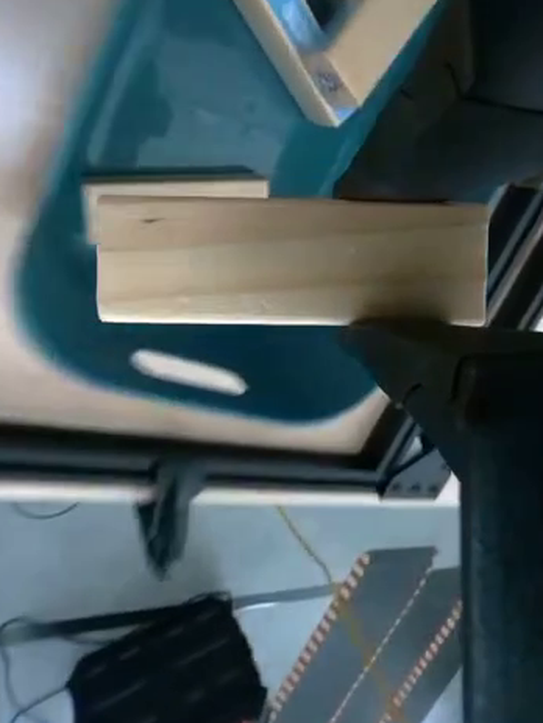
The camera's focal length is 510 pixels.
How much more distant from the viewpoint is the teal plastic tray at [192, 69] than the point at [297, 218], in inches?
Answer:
Approx. 3.8 inches
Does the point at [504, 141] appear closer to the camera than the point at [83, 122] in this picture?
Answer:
Yep
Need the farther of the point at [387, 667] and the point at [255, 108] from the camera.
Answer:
The point at [387, 667]
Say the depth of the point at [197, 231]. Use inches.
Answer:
Approx. 3.7 inches
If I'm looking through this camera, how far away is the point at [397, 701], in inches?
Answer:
Approx. 125.3 inches
